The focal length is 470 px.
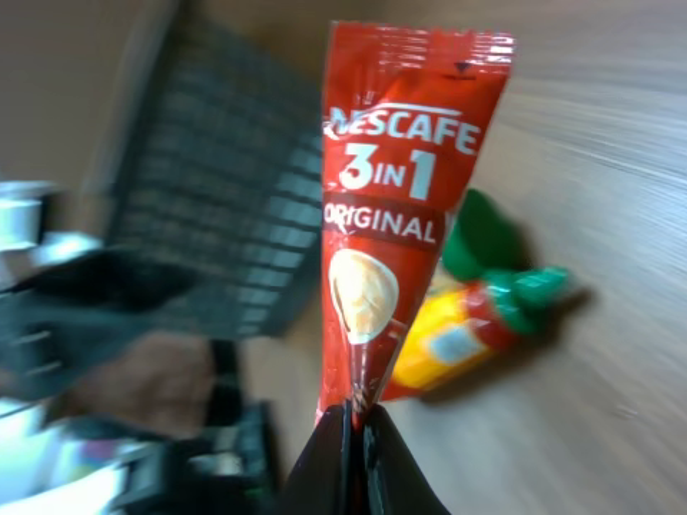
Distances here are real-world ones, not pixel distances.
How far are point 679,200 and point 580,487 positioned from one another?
16.1 centimetres

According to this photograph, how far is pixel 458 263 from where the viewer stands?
0.996 feet

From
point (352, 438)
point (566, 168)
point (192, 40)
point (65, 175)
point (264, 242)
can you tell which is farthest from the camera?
point (65, 175)

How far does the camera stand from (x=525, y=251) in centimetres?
32.5

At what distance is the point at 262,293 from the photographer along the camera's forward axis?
628 mm

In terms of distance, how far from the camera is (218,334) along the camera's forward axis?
2.178 feet

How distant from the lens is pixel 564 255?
0.962 ft

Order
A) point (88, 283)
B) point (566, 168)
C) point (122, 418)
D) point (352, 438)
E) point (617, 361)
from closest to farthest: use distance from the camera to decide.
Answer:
point (352, 438) → point (617, 361) → point (566, 168) → point (88, 283) → point (122, 418)

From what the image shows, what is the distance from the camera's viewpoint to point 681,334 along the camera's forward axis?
0.717ft

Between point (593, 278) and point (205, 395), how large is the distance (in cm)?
128.5

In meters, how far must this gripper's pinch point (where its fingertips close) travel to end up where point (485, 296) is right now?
0.209

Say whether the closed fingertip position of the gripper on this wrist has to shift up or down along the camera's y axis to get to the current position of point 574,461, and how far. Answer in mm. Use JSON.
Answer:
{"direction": "down", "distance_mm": 76}

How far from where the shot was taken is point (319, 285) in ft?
2.098

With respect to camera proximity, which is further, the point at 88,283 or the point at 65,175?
the point at 65,175

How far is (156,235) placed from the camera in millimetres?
523

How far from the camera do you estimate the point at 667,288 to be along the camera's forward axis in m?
0.231

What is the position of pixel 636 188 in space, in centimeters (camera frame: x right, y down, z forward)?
(17.0, -4.0, 26.3)

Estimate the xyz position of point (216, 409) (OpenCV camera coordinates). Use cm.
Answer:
(-38.3, 46.2, 141.5)

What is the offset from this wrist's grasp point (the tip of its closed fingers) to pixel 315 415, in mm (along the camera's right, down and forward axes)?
(-34, 146, 438)

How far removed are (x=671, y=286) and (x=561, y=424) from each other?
0.096 m

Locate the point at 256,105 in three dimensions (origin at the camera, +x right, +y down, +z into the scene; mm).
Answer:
(-87, -155, 472)

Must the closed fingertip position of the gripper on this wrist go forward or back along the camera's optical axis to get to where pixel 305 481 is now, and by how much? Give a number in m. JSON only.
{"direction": "back", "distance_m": 0.032}

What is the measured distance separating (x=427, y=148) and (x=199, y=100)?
1.326 feet

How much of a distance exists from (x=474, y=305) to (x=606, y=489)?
11.8 centimetres

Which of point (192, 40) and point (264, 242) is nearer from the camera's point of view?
point (192, 40)

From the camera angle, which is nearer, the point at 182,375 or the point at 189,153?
the point at 189,153

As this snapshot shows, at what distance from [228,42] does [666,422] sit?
499mm
